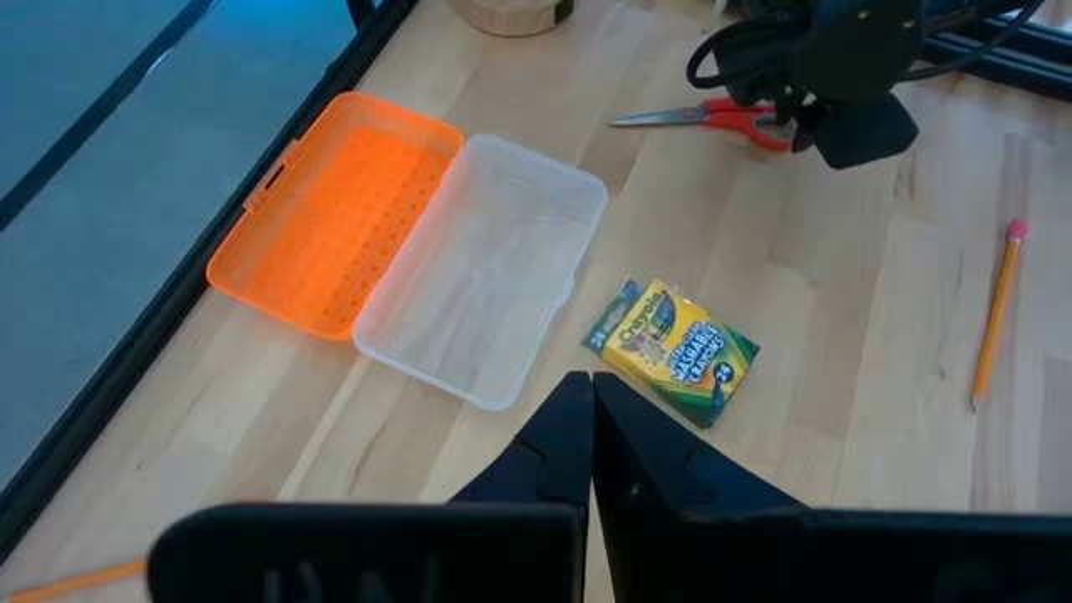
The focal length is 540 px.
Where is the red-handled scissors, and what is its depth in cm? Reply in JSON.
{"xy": [716, 114], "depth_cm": 53.2}
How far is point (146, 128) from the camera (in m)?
1.58
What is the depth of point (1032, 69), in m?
0.55
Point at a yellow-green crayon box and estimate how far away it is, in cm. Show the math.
Position in the image: (657, 335)
Opposite edges: (609, 305), (734, 389)
Apparent span = sqrt((734 - 609)^2 + (389 - 305)^2) = 151 px
True span ≈ 11.8 cm
Depth = focal length * true span / apparent span = 540 * 11.8 / 151 = 42.2 cm
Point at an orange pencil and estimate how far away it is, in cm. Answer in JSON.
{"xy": [1017, 228], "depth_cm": 49.0}
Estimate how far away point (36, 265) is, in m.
1.39
